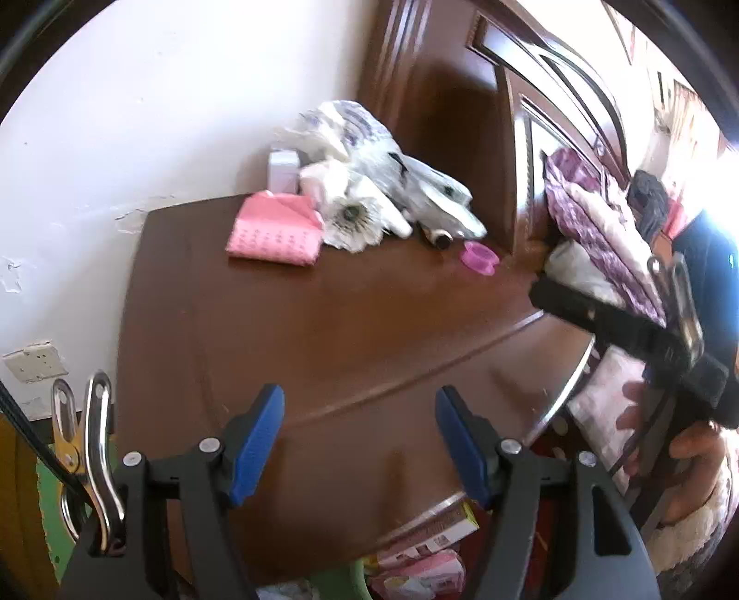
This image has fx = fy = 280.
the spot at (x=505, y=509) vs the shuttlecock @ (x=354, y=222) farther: The shuttlecock @ (x=354, y=222)
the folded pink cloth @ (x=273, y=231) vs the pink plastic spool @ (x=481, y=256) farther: The pink plastic spool
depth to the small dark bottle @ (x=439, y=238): 29.8 centimeters
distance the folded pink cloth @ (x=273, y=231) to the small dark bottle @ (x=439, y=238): 17.8 centimeters
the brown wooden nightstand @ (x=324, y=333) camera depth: 18.4 centimeters
